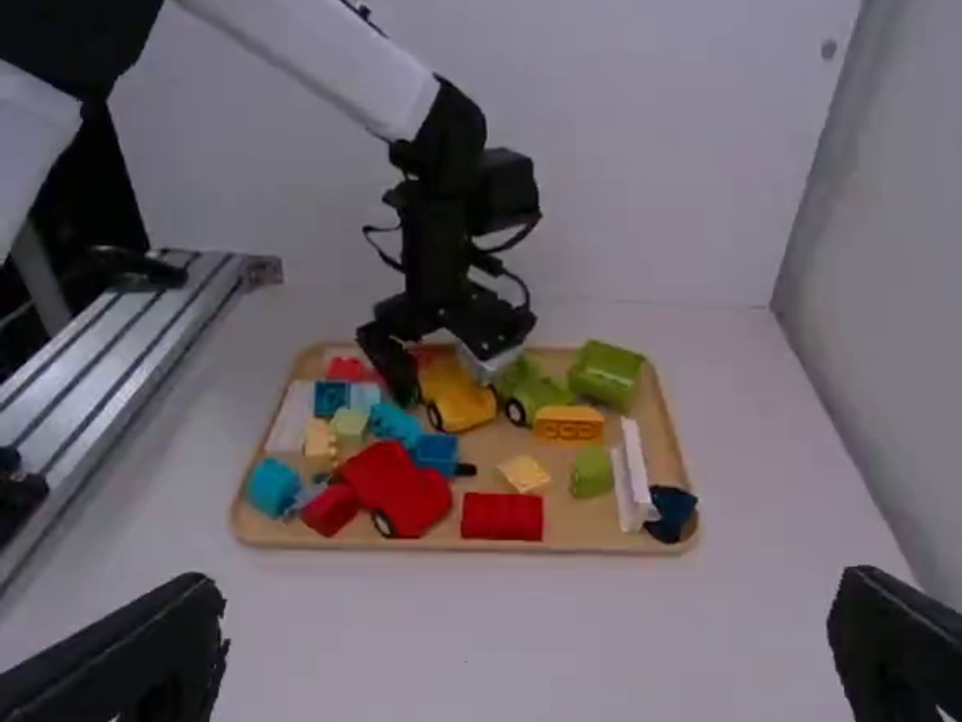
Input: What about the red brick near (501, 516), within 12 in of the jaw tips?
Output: No.
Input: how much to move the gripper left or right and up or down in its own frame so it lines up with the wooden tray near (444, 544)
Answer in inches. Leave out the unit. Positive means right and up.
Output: -2.6, -10.4
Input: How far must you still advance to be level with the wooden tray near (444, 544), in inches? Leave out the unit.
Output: 12.5
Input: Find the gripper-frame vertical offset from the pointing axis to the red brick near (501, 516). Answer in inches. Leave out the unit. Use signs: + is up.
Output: -9.8
